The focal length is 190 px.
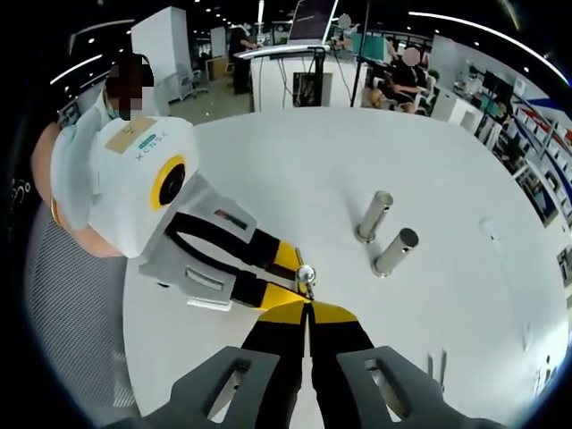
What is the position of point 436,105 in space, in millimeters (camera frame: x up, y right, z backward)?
(1895, 2327, -2099)

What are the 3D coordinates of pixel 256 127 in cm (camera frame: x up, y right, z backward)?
(19.5, -8.9, -36.8)

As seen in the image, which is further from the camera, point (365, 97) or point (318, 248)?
point (365, 97)

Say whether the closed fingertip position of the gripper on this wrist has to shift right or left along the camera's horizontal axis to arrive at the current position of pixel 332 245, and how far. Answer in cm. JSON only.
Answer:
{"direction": "right", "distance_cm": 3.3}

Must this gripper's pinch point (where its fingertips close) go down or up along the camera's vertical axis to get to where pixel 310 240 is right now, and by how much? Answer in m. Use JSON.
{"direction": "up", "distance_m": 0.037}

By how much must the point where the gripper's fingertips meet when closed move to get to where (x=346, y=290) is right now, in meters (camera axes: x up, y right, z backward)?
(-0.009, 0.044, -0.047)

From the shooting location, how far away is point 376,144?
0.34 m

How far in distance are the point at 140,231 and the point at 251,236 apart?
0.267 feet

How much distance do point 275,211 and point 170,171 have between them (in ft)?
0.55

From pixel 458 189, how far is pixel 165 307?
19.76 inches

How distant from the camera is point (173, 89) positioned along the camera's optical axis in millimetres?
2387

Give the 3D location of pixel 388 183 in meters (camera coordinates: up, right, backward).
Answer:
(0.053, 0.141, -0.268)

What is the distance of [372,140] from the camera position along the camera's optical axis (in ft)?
1.14

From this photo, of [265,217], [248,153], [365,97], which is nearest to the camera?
[265,217]

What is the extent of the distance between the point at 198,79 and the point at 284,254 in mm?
4499

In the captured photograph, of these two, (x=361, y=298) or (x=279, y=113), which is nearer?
(x=361, y=298)

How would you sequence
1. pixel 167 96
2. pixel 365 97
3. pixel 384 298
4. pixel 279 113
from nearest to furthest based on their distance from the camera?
pixel 384 298 < pixel 279 113 < pixel 365 97 < pixel 167 96

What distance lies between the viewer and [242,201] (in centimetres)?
23.9

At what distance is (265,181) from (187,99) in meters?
4.21

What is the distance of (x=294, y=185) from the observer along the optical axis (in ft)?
0.85

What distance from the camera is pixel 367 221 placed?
7.27 inches

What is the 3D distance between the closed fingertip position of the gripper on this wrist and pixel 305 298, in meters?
0.01

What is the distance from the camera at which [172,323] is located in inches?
5.54

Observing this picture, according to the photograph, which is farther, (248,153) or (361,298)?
(248,153)

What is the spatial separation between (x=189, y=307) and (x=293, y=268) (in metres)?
0.12

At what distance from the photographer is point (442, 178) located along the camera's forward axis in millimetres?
292

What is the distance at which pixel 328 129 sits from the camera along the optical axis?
36.7 cm
